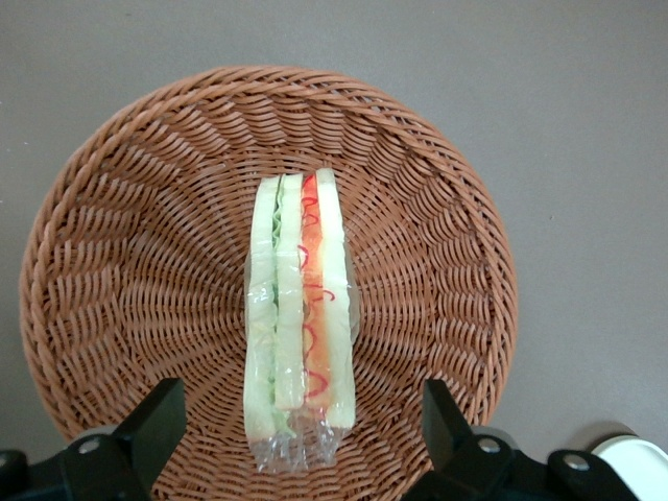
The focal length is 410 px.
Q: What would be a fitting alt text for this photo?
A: A plastic-wrapped sandwich lies in a round wicker basket, with black gripper fingers at the bottom edge.
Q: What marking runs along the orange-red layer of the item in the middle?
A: Thin, squiggly red lines run along it.
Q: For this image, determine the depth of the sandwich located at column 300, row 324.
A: 18.2 cm
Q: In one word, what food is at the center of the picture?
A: Sandwich
